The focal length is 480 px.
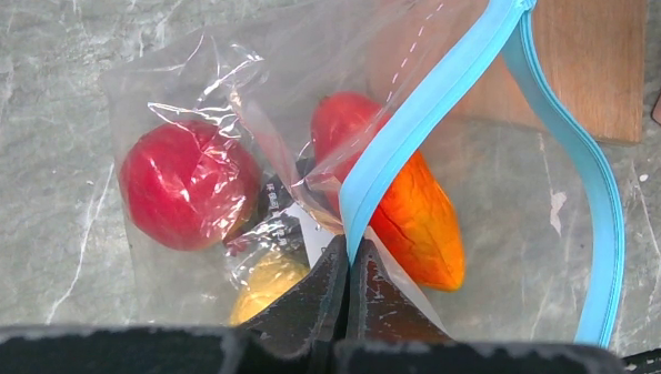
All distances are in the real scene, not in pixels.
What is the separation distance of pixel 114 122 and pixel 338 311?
0.913 ft

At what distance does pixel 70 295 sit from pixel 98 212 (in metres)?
0.05

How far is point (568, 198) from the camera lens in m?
0.35

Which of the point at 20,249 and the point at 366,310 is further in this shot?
the point at 20,249

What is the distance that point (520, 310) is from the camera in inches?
13.39

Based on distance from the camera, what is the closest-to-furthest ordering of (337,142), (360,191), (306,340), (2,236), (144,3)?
(306,340) < (360,191) < (337,142) < (2,236) < (144,3)

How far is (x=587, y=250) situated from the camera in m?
0.35

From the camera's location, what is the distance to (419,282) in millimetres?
241

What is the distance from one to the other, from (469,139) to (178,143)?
20.3cm

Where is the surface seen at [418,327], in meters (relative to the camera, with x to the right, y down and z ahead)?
(0.015, 0.023, 0.078)

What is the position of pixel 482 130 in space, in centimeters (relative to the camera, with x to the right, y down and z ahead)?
(11.4, -4.2, 35.0)

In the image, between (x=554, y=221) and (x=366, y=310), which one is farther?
(x=554, y=221)

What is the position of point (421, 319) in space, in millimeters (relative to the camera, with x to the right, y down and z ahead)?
(16, 23, 84)

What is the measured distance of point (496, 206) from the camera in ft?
1.14

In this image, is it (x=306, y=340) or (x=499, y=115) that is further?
(x=499, y=115)

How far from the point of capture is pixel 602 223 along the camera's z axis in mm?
201

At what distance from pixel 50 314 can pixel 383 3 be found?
297mm

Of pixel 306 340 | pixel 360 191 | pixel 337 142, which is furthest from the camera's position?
pixel 337 142

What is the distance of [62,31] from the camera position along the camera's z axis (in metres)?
0.33

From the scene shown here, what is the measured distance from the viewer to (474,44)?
13.4 centimetres

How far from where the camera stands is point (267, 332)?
0.08m

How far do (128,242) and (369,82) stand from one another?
189mm

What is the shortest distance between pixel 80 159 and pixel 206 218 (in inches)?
4.48
